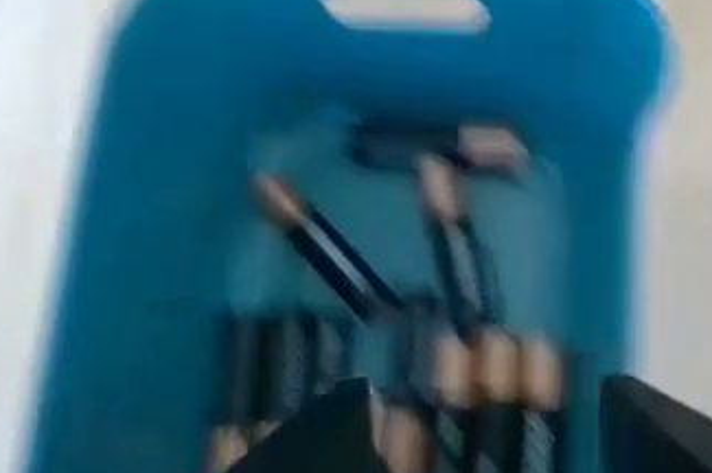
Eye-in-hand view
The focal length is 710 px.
What is the distance that the fingertips are from the small blue rounded plastic tray at pixel (235, 53), in cm? Number only. -> 9.7
